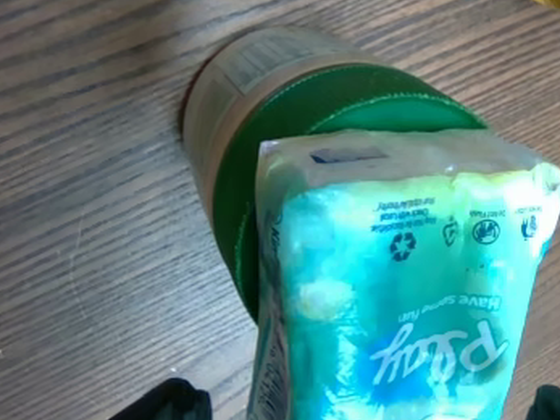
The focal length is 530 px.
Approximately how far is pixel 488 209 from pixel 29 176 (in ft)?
0.462

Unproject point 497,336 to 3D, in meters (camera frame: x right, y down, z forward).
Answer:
(0.039, 0.023, 0.090)

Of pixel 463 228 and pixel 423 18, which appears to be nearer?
pixel 463 228

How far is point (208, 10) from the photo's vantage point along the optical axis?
16.3 centimetres

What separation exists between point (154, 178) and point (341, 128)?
3.88 inches

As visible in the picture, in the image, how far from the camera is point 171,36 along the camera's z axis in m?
0.163

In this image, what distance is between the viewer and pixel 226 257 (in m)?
0.113

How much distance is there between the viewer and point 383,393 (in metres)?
0.086

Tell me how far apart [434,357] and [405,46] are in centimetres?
12.8

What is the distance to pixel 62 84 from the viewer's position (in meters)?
0.162

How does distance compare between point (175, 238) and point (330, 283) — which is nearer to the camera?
point (330, 283)

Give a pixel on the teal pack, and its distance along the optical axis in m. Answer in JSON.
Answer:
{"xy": [402, 335], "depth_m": 0.084}

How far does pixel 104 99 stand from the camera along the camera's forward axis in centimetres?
16.7

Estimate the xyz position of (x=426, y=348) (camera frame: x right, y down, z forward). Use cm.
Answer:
(2.5, 2.4, 8.6)

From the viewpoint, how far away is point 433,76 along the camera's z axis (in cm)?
19.1

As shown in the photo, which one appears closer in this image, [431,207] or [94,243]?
[431,207]

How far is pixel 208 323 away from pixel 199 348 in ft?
0.040

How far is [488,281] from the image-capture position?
0.086 m
